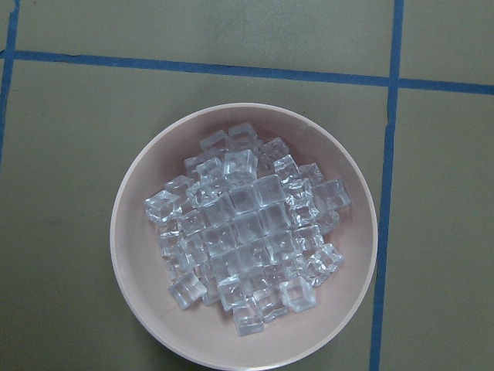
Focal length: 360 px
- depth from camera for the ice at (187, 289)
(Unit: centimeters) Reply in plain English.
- The camera sees the ice at (187, 289) at a depth of 31.9cm.
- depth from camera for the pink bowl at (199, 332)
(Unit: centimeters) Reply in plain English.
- The camera sees the pink bowl at (199, 332) at a depth of 30.3cm.
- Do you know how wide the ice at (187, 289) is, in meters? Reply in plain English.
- Edge to edge, the ice at (187, 289) spans 0.027m.
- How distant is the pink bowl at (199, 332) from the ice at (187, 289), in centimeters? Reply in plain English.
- Measured in 3D, the distance from the ice at (187, 289) to the pink bowl at (199, 332) is 3.8cm.
